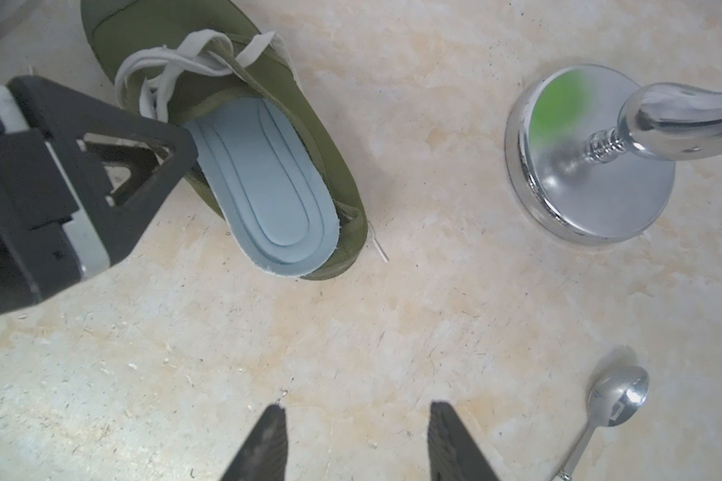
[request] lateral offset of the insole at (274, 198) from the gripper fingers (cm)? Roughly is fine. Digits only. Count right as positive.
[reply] -5
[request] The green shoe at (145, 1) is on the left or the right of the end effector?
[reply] left
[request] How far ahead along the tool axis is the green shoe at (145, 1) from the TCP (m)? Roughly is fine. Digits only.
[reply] 0.20
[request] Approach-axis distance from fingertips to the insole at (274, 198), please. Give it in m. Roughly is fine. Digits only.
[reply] 0.13
